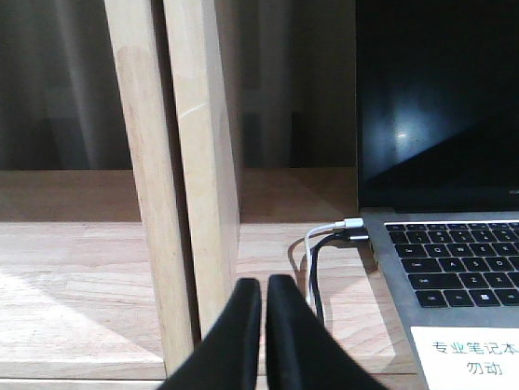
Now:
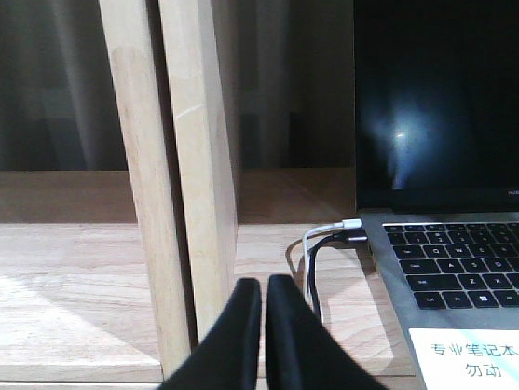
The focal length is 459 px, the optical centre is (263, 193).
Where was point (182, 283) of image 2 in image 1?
[185, 280]
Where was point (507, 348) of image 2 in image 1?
[508, 346]
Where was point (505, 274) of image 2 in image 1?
[506, 273]
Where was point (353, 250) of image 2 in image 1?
[355, 249]
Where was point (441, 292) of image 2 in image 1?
[442, 291]
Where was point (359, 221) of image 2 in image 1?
[360, 220]
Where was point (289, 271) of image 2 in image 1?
[290, 270]
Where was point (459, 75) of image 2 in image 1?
[461, 74]
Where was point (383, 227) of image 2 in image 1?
[385, 226]
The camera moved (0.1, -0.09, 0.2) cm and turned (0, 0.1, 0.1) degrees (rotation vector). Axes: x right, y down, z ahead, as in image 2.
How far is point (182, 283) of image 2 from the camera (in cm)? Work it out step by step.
Same point in image 1: (185, 280)
Lens distortion: small
Without the rotation = (185, 280) rotated by (0, -0.1, -0.1) degrees = (184, 280)
Disparity in y = 280 - 283 = -3 px, too small to triangulate
Depth by eye ≈ 27.4 cm
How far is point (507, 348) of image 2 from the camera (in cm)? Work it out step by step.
Same point in image 1: (508, 346)
Lens distortion: small
Without the rotation = (508, 346) rotated by (0, -0.1, -0.1) degrees = (507, 345)
Disparity in y = 345 - 348 = -3 px, too small to triangulate
Depth by eye ≈ 29.2 cm
